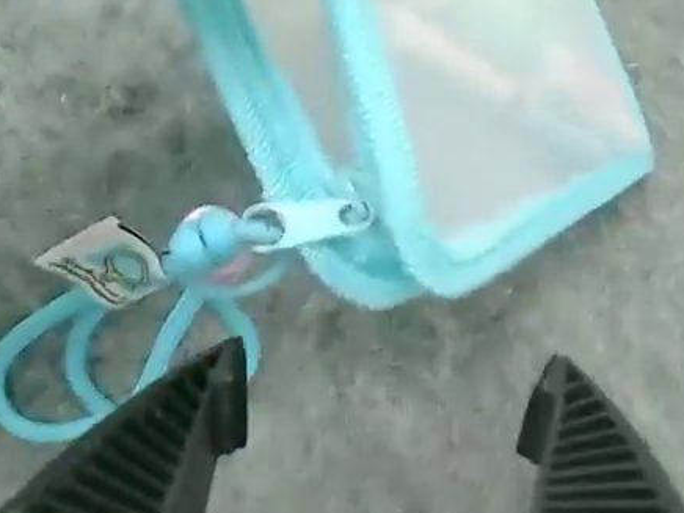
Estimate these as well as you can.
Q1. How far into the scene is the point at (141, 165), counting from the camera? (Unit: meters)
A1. 0.230

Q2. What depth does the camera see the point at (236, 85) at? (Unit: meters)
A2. 0.168

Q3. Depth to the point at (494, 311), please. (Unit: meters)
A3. 0.259

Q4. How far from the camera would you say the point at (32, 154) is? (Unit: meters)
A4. 0.220

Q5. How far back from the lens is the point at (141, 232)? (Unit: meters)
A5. 0.225

